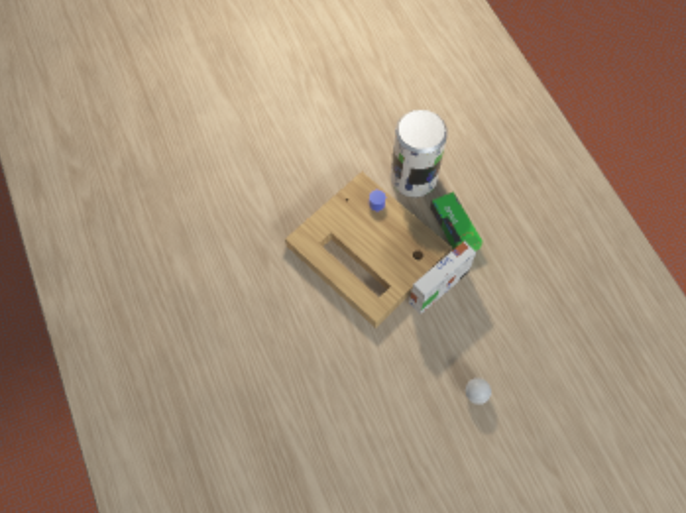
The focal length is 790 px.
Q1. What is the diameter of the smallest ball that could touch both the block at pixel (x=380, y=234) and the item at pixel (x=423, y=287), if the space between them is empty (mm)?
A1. 8 millimeters

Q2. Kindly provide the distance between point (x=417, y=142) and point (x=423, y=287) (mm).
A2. 182 millimeters

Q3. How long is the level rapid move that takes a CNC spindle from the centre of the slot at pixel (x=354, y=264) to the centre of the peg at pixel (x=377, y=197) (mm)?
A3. 95 millimeters

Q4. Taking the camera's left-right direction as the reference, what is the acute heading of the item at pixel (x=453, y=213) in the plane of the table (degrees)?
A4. 66 deg

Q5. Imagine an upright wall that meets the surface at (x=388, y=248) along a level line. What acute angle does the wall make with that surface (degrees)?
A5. 90 deg

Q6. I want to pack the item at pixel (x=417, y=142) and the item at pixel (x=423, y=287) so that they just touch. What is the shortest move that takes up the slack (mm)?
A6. 107 millimeters

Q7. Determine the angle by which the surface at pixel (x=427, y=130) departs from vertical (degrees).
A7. 90 deg

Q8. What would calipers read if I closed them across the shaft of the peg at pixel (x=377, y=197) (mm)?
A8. 22 millimeters

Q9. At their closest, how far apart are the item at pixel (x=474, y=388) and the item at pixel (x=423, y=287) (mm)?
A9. 106 millimeters

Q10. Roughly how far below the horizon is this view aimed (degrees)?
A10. 65 deg

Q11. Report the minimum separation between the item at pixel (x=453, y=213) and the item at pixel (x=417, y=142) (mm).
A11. 19 millimeters

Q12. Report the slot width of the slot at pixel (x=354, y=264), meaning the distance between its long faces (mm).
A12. 23 millimeters

